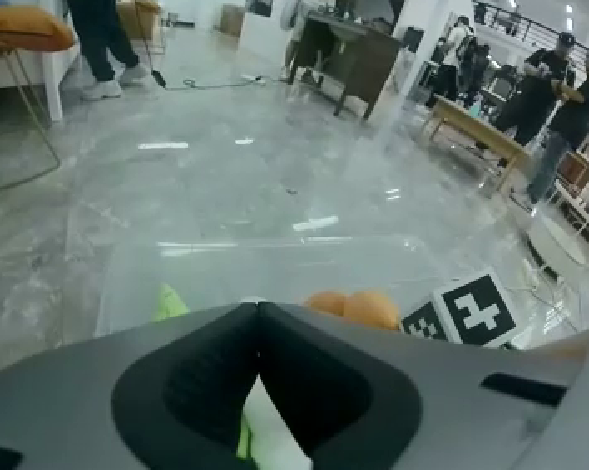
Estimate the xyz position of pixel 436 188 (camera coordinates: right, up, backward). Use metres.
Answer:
(0.984, 0.285, -1.639)

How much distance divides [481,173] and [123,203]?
3.099m

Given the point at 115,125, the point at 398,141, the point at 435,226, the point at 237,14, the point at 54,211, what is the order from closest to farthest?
the point at 54,211 → the point at 115,125 → the point at 435,226 → the point at 398,141 → the point at 237,14

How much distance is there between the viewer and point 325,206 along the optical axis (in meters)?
1.076

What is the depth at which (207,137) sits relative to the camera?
1142mm

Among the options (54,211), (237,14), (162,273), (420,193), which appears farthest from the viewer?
(237,14)

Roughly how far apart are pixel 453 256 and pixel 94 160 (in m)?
1.647

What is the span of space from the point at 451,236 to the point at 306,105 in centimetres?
151.2

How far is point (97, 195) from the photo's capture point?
0.693 m

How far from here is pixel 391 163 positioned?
5.452ft

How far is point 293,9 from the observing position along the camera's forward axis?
6.653 feet

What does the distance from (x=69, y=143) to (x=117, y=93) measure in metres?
0.622

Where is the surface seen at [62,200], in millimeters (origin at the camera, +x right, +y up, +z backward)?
(-758, 80, -619)

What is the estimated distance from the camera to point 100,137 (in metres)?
0.875

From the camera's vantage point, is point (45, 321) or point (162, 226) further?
point (162, 226)

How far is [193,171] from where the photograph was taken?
939 millimetres

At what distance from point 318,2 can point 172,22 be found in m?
4.156

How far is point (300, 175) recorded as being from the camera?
1.178 meters

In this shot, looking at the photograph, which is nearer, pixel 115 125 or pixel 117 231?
pixel 117 231

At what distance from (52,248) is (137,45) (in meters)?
2.960

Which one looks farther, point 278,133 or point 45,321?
point 278,133

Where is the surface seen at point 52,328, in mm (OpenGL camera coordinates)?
(-538, -250, -425)

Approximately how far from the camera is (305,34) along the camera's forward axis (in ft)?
6.474
